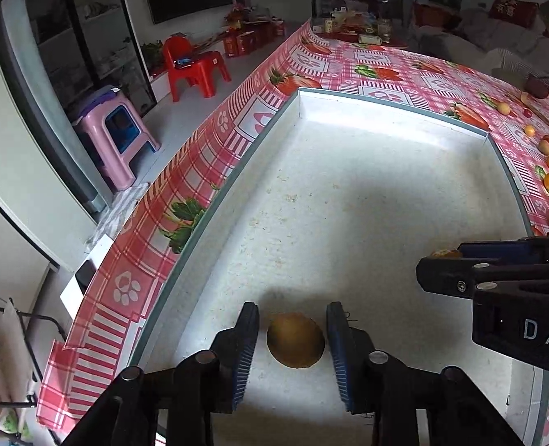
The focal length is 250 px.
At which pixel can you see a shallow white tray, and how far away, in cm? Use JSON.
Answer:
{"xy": [392, 109], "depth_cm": 21.4}

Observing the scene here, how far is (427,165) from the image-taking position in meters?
0.195

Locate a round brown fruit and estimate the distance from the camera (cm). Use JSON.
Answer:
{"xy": [296, 340], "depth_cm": 10.0}

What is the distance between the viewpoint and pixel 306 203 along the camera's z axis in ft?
0.581

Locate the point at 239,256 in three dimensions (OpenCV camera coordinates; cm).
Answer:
(-2.2, 2.0, 15.6)

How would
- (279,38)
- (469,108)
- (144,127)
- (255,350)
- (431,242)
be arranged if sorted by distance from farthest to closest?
(279,38) > (144,127) > (469,108) > (431,242) > (255,350)

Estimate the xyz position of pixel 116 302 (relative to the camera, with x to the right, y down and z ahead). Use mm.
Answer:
(-85, 40, 112)

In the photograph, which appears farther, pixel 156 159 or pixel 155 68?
pixel 155 68

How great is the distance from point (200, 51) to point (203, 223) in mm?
2587

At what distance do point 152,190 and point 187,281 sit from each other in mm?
55

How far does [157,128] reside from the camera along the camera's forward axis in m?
1.502

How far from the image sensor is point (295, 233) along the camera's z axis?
162 mm

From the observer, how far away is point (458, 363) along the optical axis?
95mm

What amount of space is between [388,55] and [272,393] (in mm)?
647

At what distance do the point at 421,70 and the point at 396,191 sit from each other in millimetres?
418

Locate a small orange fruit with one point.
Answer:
(446, 253)

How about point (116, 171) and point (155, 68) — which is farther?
point (155, 68)

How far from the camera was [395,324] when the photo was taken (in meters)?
0.116

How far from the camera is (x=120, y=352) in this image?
0.351 ft

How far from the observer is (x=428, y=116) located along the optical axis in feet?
0.665
